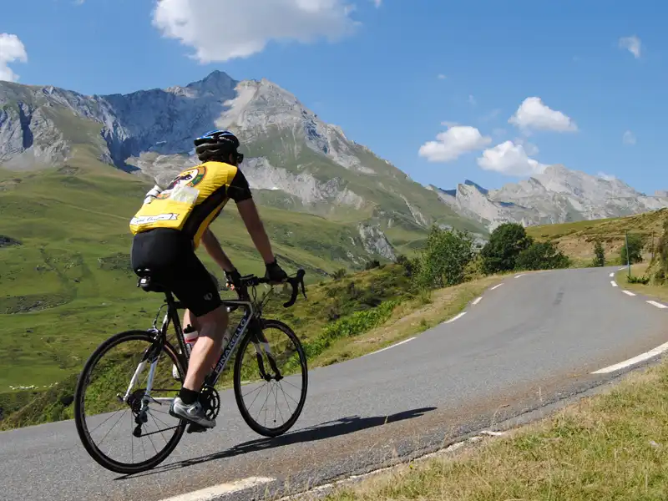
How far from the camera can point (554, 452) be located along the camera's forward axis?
3.87 m

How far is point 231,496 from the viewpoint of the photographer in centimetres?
362

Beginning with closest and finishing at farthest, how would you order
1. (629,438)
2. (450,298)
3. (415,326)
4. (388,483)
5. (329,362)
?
(388,483)
(629,438)
(329,362)
(415,326)
(450,298)

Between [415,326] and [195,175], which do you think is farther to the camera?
[415,326]

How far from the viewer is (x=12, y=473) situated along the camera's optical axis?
4668mm

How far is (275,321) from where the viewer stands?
567cm

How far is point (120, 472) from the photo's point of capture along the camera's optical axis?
14.3 ft

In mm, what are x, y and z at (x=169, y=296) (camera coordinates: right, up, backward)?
(-1224, -338, -4473)

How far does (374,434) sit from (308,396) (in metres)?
2.48

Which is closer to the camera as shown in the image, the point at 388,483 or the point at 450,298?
the point at 388,483

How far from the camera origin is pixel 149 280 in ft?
14.3

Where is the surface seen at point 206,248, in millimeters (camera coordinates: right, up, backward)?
(-1073, 18, -5078)

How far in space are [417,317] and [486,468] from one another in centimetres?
1588

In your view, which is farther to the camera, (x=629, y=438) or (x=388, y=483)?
(x=629, y=438)

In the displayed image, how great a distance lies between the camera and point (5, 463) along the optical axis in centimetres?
514

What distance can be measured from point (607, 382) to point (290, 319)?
49.9 metres

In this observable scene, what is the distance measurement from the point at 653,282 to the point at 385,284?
45.2 metres

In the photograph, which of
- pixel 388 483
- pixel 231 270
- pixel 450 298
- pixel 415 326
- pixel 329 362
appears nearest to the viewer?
pixel 388 483

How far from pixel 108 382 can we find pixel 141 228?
144 cm

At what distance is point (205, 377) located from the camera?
465 cm

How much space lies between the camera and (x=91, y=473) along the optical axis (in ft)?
14.6

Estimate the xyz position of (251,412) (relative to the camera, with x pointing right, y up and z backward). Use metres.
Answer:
(-0.73, -1.43, -5.34)

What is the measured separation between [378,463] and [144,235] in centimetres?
232
